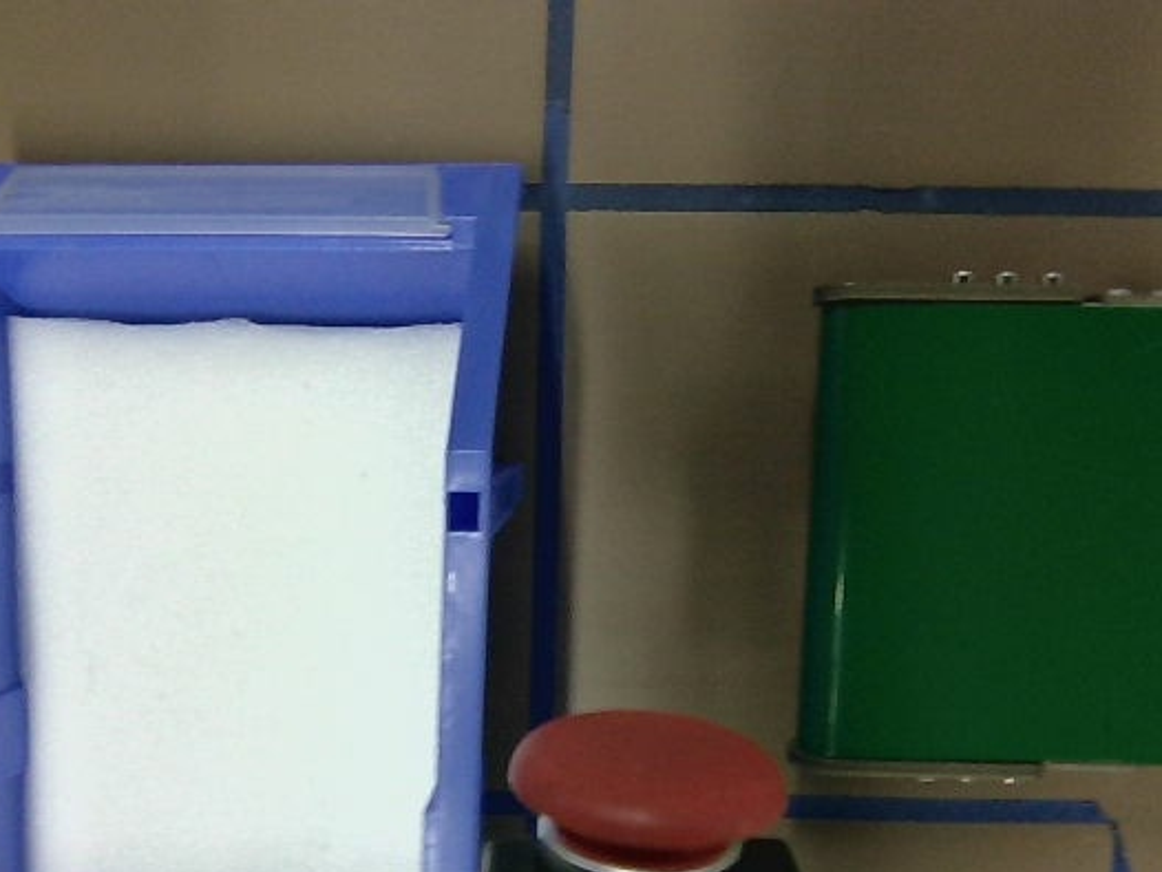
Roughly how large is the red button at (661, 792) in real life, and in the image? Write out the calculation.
True span ≈ 4.1 cm
Endpoints: (508, 773), (782, 807)
Apparent span = √((782 - 508)² + (807 - 773)²) = 276 px
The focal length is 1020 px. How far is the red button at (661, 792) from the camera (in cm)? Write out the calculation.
Distance from the camera = focal length · true span / apparent span = 1020 · 4.1 / 276 = 15.2 cm
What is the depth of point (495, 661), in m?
0.414
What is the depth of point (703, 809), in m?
0.142
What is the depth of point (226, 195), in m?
0.341
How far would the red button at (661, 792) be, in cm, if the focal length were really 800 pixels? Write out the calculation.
Distance from the camera = focal length · true span / apparent span = 800 · 4.1 / 276 = 11.9 cm
